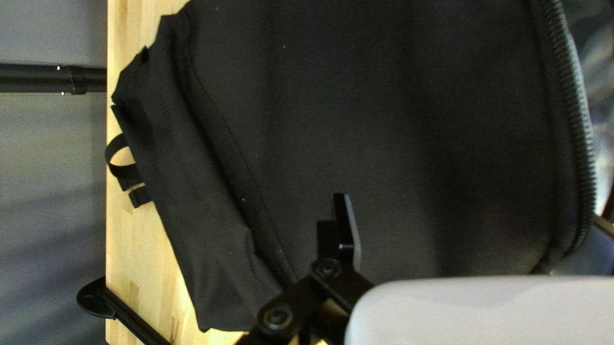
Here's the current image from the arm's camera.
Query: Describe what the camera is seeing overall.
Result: A large black fabric item, which looks like a bag with a zipper, lies on a pale wooden surface. Black mechanical gripper parts and a smooth white rounded piece show at the bottom. A grey area with black bars or legs is visible along the left edge.
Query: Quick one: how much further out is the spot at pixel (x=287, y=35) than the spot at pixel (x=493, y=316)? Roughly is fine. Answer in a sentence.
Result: From the camera, the spot at pixel (x=287, y=35) is more distant than the spot at pixel (x=493, y=316) by 150 millimeters.
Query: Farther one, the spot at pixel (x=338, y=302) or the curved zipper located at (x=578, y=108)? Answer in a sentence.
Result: Checking the spot at pixel (x=338, y=302) against the curved zipper located at (x=578, y=108), the farther from the camera turns out to be the curved zipper located at (x=578, y=108).
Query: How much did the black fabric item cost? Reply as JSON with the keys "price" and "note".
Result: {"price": null, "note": "The photo doesn't show what it cost, so I can't tell."}
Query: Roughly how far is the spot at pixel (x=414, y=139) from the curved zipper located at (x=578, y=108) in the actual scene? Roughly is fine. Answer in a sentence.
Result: The distance separating the spot at pixel (x=414, y=139) and the curved zipper located at (x=578, y=108) is roughly 75 millimeters.
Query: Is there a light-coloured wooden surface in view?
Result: Yes, a light-coloured wooden surface is visible on the left side of the photo.
